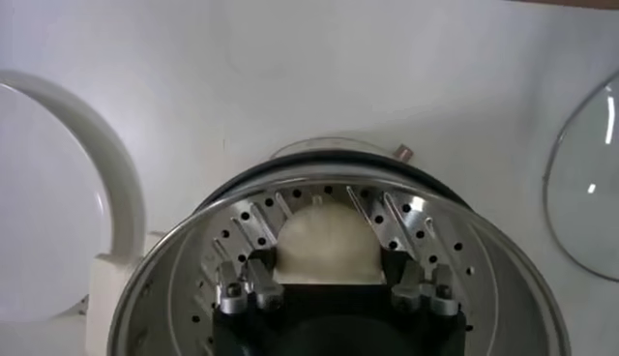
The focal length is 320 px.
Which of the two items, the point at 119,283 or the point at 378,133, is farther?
the point at 378,133

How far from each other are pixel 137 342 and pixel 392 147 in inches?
12.31

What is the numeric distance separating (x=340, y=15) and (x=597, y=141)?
33.5 cm

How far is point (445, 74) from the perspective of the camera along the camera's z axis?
360 mm

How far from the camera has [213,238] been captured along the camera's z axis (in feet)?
0.848

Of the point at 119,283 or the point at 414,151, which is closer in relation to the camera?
the point at 119,283

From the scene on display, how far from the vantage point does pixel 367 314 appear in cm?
14.5

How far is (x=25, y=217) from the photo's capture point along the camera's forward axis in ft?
1.349

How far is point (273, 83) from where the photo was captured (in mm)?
367

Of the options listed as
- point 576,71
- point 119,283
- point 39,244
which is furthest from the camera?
point 39,244

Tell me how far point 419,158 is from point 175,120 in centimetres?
29.8

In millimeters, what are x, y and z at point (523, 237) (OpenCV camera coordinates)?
(271, 75, 404)

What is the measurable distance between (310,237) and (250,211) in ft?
0.185

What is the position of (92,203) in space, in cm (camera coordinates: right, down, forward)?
(-27.7, 3.0, 39.3)

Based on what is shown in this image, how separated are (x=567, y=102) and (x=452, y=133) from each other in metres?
0.135

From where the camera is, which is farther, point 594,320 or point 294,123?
point 594,320

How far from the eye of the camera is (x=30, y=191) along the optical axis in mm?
401

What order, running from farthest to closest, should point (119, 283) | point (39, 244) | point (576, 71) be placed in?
point (39, 244) → point (576, 71) → point (119, 283)

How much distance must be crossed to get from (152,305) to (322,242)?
5.72 inches

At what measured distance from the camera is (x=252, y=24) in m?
0.353

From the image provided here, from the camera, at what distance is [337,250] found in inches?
8.80

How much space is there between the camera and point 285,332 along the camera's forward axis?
132 mm

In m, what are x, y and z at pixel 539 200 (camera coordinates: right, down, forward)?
(0.282, 0.027, 0.391)
